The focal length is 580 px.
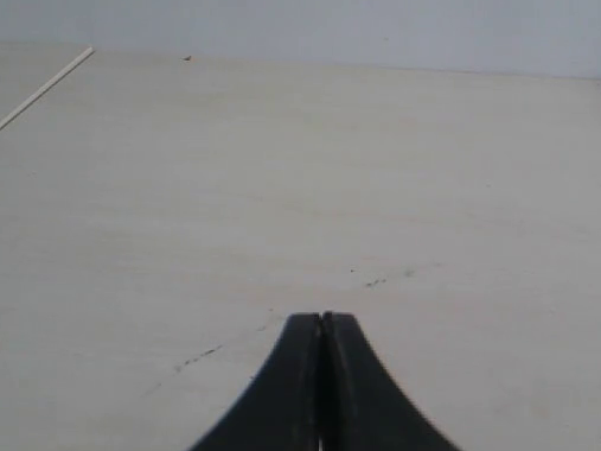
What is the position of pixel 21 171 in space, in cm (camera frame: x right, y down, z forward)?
(-23.2, -4.5, 49.8)

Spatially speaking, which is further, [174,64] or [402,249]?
[174,64]

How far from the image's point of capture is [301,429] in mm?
78

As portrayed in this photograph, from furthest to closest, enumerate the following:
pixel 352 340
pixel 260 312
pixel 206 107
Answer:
pixel 206 107 → pixel 260 312 → pixel 352 340

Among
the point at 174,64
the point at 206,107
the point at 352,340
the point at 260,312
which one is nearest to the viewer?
the point at 352,340

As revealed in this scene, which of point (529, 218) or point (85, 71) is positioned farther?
point (85, 71)

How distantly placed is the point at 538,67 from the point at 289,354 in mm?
613

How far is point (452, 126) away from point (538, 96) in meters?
0.119

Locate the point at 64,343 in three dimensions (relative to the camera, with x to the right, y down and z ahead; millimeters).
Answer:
(-137, 68, 350)

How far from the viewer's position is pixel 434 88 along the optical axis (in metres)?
0.617

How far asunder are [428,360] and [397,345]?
0.063 ft

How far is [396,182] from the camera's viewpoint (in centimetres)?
47.6

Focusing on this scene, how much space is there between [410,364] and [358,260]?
91mm

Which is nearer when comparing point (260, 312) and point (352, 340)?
point (352, 340)

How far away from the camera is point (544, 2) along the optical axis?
572mm

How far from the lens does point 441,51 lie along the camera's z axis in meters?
0.626

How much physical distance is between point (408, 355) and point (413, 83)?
37.3 centimetres

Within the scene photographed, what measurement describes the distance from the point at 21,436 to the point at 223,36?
1.587ft

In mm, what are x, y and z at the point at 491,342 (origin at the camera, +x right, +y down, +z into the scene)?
(112, 68, 343)

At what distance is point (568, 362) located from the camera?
12.98 inches

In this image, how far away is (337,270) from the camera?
1.293 feet

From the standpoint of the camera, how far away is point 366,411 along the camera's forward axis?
0.081m

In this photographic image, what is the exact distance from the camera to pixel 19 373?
0.335m
